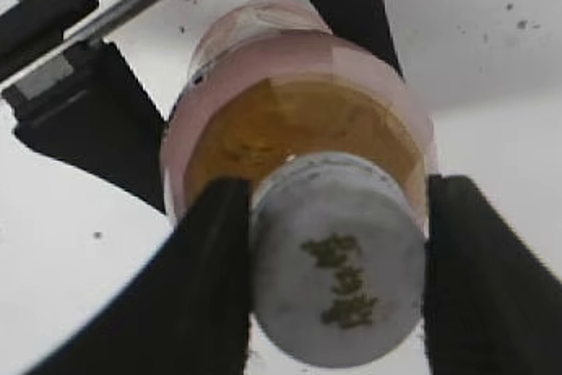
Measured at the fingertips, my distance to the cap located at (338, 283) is 0.007 metres.
